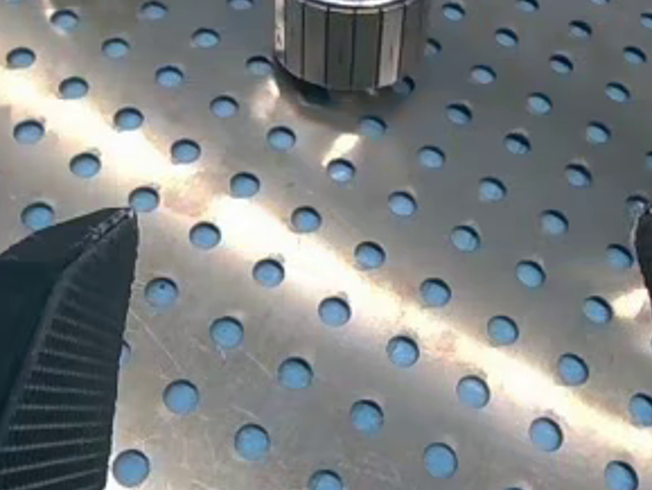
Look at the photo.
### How much distance separates the camera from point (364, 21), in meters? Round it. Leave out the unit.
0.21

### Depth reading at point (486, 488), in meters? Round it. Leave out the unit.
0.19

### Could you estimate how far point (556, 89) is from the camera, in meters? Round it. Leave out the unit.
0.25

### What depth would a depth sensor at the camera report for point (285, 141), in meters? Round it. Leave out the unit.
0.23

### Depth of point (513, 123) from the viewer, in meters? Round it. Leave out the unit.
0.24

